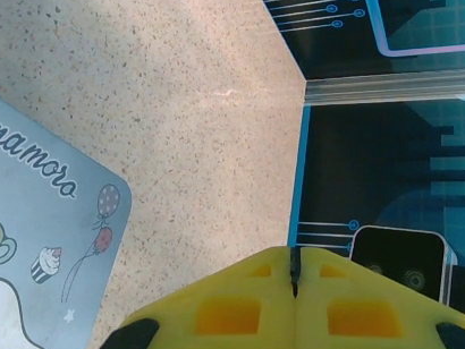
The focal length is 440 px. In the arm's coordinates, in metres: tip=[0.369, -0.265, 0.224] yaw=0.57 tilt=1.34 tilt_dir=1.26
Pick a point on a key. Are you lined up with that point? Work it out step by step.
Key: at (293, 269)
Spot straight below the gripper: left of the image
Error right in the image ≈ -0.014 m, after correcting for the viewing angle (in raw pixels, the point is right of the landing spot)
Error up in the image ≈ 0.003 m
Image right, in the arm's axes = (cos(yaw), sin(yaw)) = (cos(0.57), sin(0.57)) = (0.842, 0.540)
Image up, in the arm's axes = (-sin(yaw), cos(yaw)) = (-0.540, 0.842)
Move = error right × image right + error up × image up = -0.014 × (0.842, 0.540) + 0.003 × (-0.540, 0.842) = (-0.013, -0.005) m
Target = tip + move = (0.369, -0.265) + (-0.013, -0.005) = (0.356, -0.270) m
Distance to move = √((-0.013)² + (-0.005)²) = 0.014 m
Lined up (within 0.02 m)? 0.014 < 0.02, so yes
